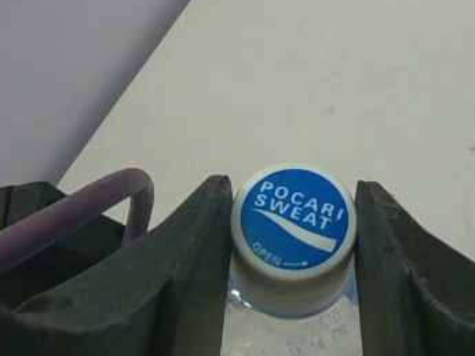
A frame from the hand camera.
How wide must the gripper open to fit around the blue label near x=293, y=215?

2.4 centimetres

What depth would a depth sensor at the camera report for the blue label near x=293, y=215?

13.2 centimetres

